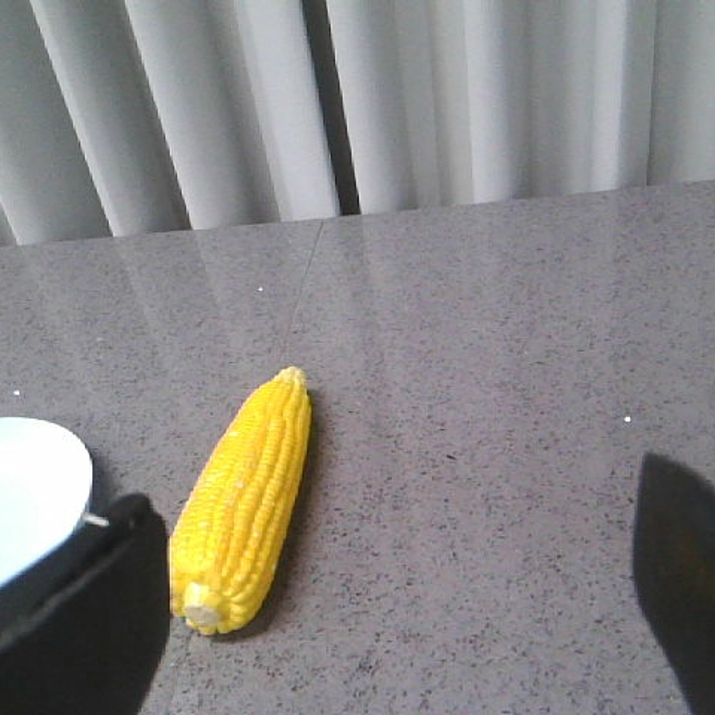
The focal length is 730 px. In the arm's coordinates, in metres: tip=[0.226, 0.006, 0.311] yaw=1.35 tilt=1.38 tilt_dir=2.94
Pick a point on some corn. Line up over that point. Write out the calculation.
Corn: at (228, 535)
Spot straight below the gripper: below the image
Offset right in the image: about -0.102 m
Offset up in the image: about 0.154 m
Image right, in the arm's axes = (cos(yaw), sin(yaw)) = (cos(1.35), sin(1.35)) = (0.219, 0.976)
Image up, in the arm's axes = (-sin(yaw), cos(yaw)) = (-0.976, 0.219)
Move = offset right * image right + offset up * image up = -0.102 * (0.219, 0.976) + 0.154 * (-0.976, 0.219) = (-0.173, -0.066) m
Target = tip + move = (0.226, 0.006) + (-0.173, -0.066) = (0.053, -0.060) m
Distance to move = sqrt((-0.173)^2 + (-0.066)^2) = 0.185 m
Already lined up (within 0.02 m)? 0.185 >= 0.02, so no
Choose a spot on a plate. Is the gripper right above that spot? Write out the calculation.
Plate: at (3, 480)
Spot straight below the gripper: below the image
Offset right in the image: about -0.271 m
Offset up in the image: about 0.255 m
Image right, in the arm's axes = (cos(yaw), sin(yaw)) = (cos(1.35), sin(1.35)) = (0.219, 0.976)
Image up, in the arm's axes = (-sin(yaw), cos(yaw)) = (-0.976, 0.219)
Move = offset right * image right + offset up * image up = -0.271 * (0.219, 0.976) + 0.255 * (-0.976, 0.219) = (-0.308, -0.209) m
Target = tip + move = (0.226, 0.006) + (-0.308, -0.209) = (-0.082, -0.203) m
Distance to move = sqrt((-0.308)^2 + (-0.209)^2) = 0.372 m
Lined up (within 0.02 m)? 0.372 >= 0.02, so no
